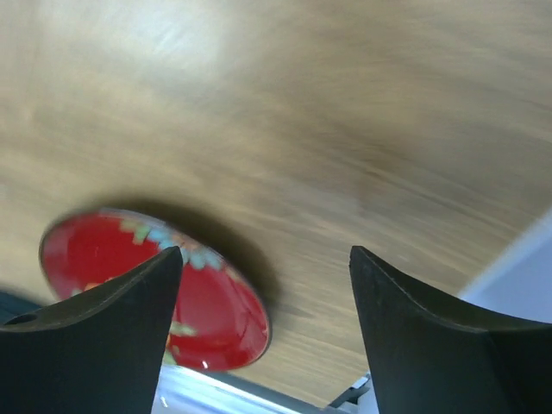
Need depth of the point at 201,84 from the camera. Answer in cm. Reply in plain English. The distance between the lens and the point at 201,84 is 14.6 cm.
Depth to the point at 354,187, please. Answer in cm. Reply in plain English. Along the camera's viewing axis, the point at 354,187 is 16.1 cm out.
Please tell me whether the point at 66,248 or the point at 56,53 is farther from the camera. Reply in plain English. Checking the point at 66,248 against the point at 56,53, the farther from the camera turns out to be the point at 66,248.
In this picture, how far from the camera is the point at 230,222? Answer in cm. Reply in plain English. As far as I can tell, the point at 230,222 is 19.1 cm from the camera.
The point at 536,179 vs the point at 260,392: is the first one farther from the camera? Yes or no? No.
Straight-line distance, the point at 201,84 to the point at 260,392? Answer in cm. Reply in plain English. The actual distance between the point at 201,84 and the point at 260,392 is close to 28.3 cm.
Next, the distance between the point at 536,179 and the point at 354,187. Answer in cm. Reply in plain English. The distance separating the point at 536,179 and the point at 354,187 is roughly 7.5 cm.
